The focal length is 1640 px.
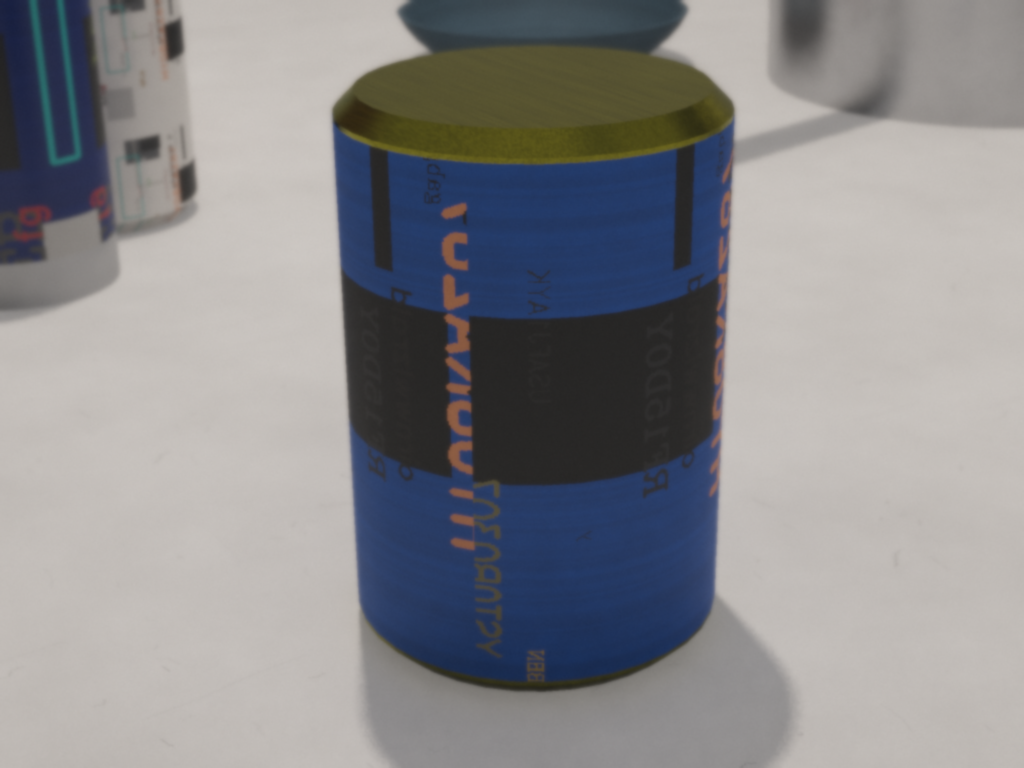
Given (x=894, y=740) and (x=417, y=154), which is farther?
(x=894, y=740)

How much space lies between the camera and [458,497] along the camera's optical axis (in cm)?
29.6

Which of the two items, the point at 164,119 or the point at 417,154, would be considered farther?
the point at 164,119

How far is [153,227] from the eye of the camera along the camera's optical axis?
58.4 cm

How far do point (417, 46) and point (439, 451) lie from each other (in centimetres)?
60.3

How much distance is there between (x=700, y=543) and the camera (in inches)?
12.48

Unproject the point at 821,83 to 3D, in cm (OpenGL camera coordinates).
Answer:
(13.8, 13.4, -73.2)

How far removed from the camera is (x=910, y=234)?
56.7 centimetres

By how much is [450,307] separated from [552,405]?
0.025m

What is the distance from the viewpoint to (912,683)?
1.035ft

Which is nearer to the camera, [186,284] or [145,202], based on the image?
[186,284]

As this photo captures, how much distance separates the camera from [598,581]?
0.302 meters

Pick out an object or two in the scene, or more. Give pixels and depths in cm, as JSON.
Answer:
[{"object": "bowl", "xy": [542, 23], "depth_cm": 85.7}]

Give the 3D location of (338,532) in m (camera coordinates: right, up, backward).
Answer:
(-0.039, -0.034, -0.374)

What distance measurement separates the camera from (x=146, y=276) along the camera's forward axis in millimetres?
536

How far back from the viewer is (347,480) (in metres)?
0.398

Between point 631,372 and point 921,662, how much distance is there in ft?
0.291

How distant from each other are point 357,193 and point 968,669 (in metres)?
0.149
